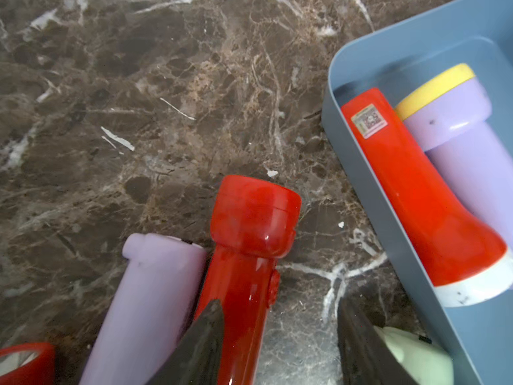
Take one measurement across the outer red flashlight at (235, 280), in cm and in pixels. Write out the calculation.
True span ≈ 3.5 cm
Edges: (206, 274), (277, 291)
Span in pixels = √((277 − 206)² + (291 − 274)²) = 73 px
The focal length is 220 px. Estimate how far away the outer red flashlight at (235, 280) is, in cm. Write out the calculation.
Distance from the camera = focal length × true span / span in pixels = 220 × 3.5 / 73 = 10.5 cm
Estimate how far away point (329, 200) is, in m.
0.153
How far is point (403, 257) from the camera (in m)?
0.120
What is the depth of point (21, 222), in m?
0.133
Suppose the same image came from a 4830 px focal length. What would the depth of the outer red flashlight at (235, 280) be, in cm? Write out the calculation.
Distance from the camera = focal length × true span / span in pixels = 4830 × 3.5 / 73 = 231.6 cm
